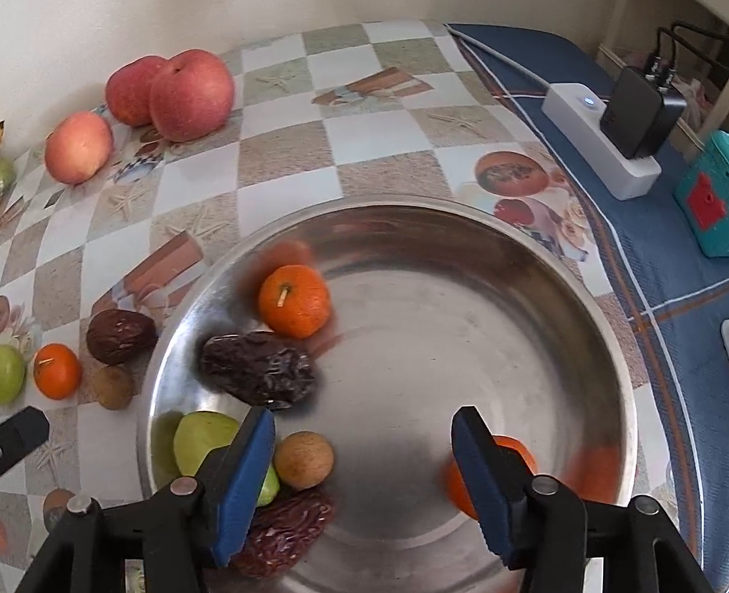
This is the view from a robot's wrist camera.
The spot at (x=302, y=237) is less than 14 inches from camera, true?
Yes

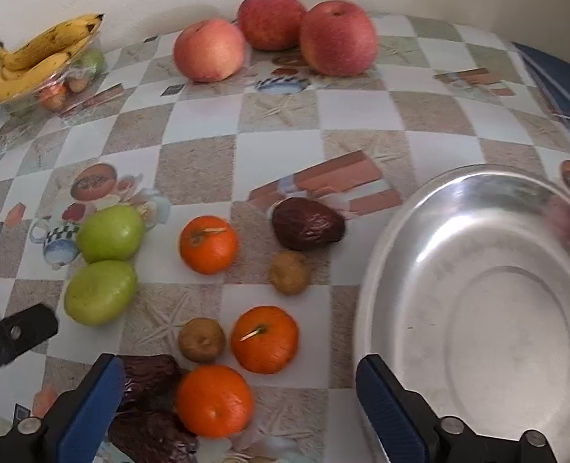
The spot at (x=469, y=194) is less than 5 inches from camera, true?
No

